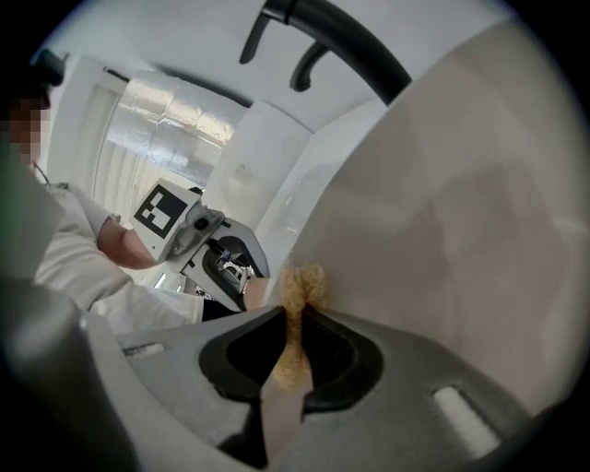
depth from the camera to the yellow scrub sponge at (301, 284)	11.1cm
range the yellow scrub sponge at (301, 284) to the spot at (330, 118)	40.3cm
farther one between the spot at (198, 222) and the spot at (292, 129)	The spot at (292, 129)
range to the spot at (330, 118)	29.6cm
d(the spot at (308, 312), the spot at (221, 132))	62.7cm
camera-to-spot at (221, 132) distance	42.2cm
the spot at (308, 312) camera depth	9.7cm
